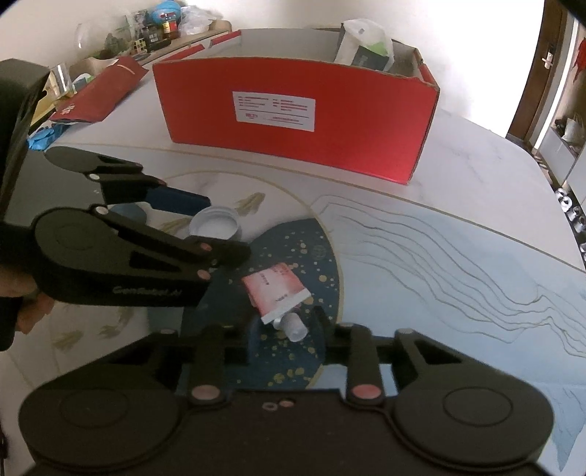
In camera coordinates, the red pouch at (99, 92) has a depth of 0.398 m.
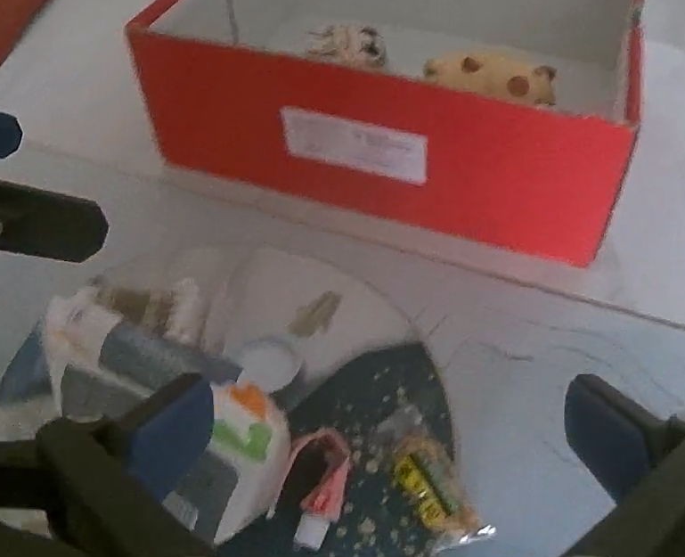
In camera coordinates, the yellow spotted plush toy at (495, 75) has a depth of 0.350 m.
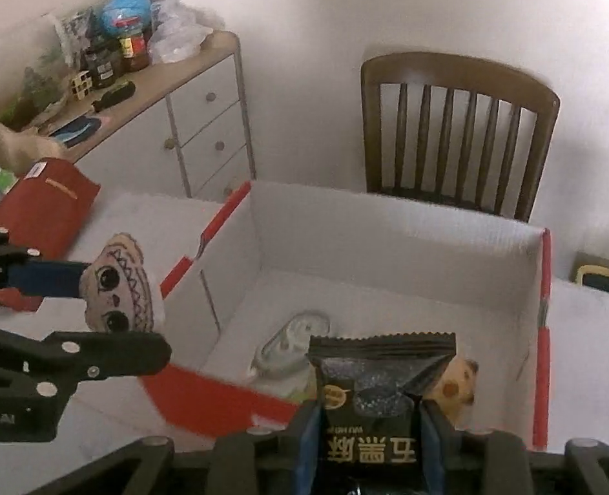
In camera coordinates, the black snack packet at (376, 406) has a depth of 0.124 m.
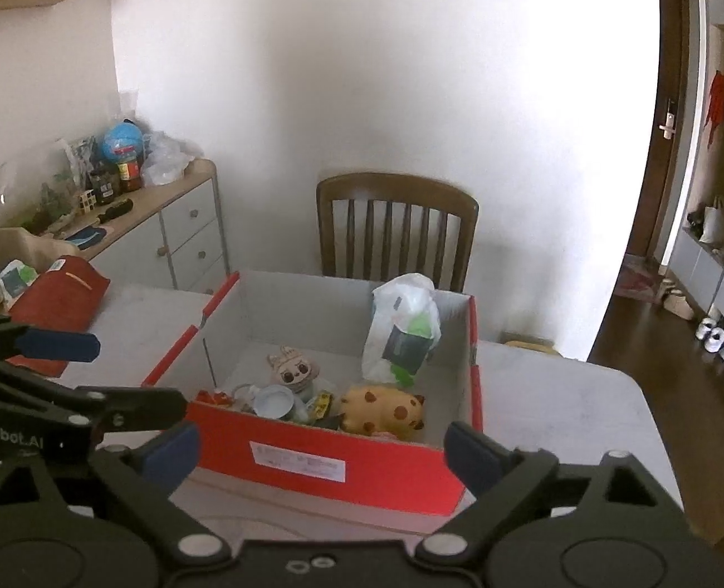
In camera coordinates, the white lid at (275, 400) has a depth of 0.386 m.
